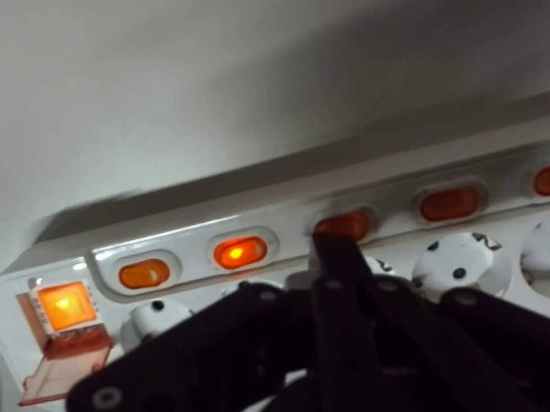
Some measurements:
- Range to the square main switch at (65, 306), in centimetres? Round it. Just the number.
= 20
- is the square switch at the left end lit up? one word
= Yes
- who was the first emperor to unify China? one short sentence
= Qin Shi Huang unified China in 221 BC.
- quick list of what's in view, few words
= power strip, orange switches, sockets, black gripper, pale wall
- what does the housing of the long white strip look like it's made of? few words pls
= glossy white plastic
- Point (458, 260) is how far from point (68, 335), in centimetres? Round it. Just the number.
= 17
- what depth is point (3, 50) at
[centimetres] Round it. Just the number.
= 20
